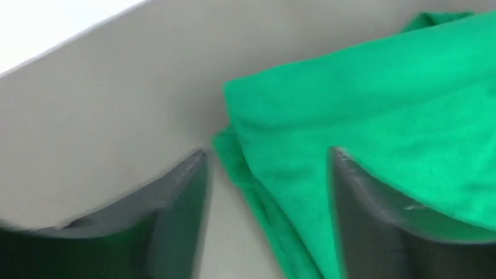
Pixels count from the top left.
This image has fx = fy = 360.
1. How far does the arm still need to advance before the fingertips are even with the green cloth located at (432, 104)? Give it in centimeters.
9.1 cm forward.
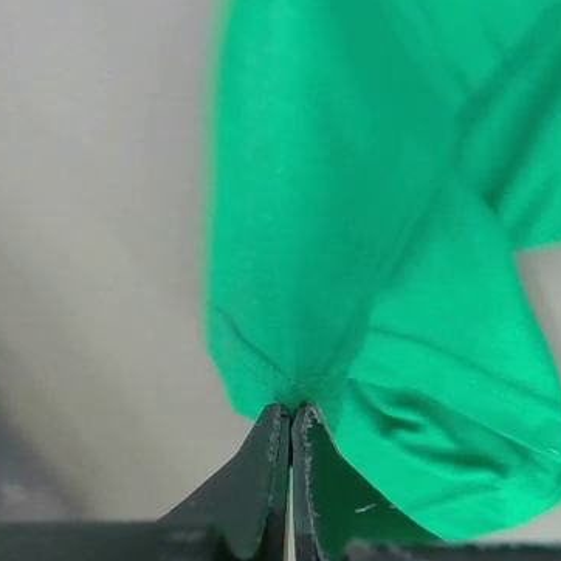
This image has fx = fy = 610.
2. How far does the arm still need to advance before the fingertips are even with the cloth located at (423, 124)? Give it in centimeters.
12.1 cm forward.
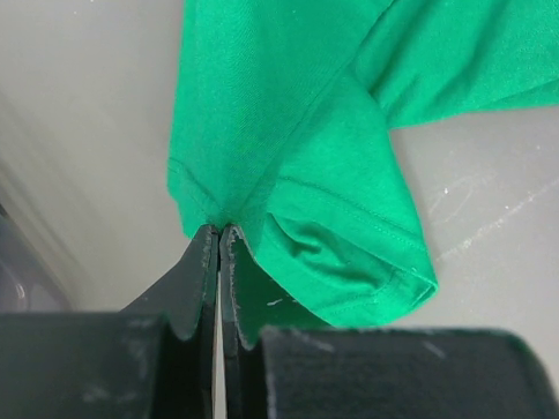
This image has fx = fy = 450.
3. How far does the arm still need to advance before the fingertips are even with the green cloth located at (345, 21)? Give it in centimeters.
12.7 cm forward.
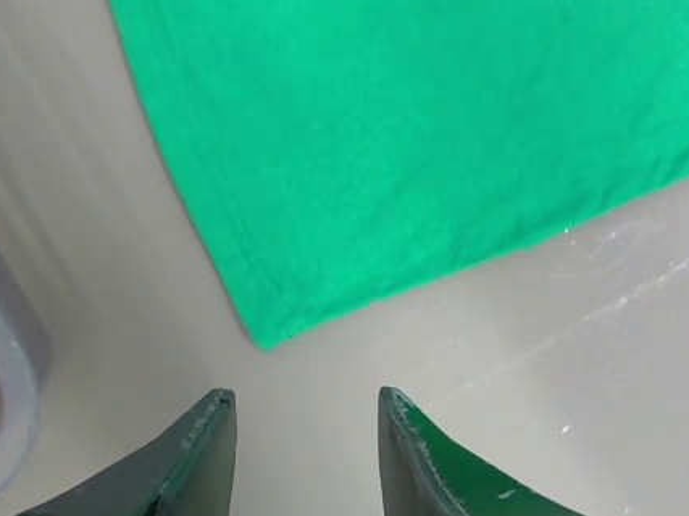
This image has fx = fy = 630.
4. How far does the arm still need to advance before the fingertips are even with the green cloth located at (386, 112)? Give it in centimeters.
16.9 cm forward.
